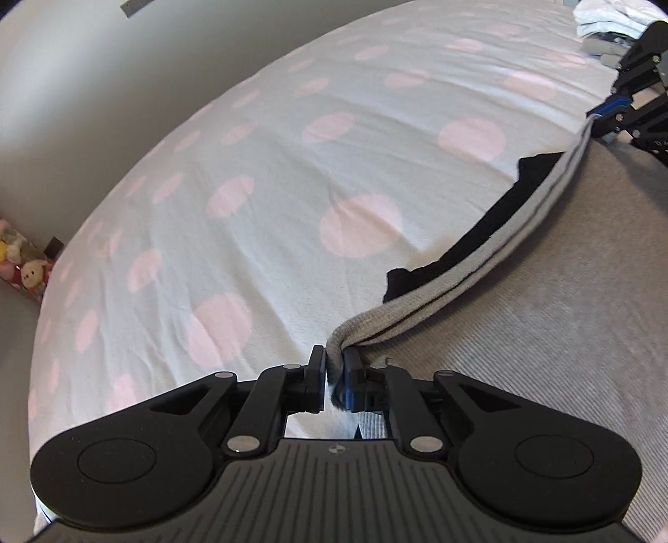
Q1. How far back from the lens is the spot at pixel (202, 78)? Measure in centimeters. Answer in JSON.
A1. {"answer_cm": 119.4}

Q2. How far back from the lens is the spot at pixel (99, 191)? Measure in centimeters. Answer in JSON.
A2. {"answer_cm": 126.2}

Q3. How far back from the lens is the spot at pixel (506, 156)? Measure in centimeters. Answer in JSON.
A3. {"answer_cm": 24.0}

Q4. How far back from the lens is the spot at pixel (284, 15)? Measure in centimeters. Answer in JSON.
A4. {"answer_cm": 114.3}

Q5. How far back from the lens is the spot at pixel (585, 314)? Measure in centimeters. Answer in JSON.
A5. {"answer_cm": 14.7}

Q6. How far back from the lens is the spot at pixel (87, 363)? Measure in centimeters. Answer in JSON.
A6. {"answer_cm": 31.5}

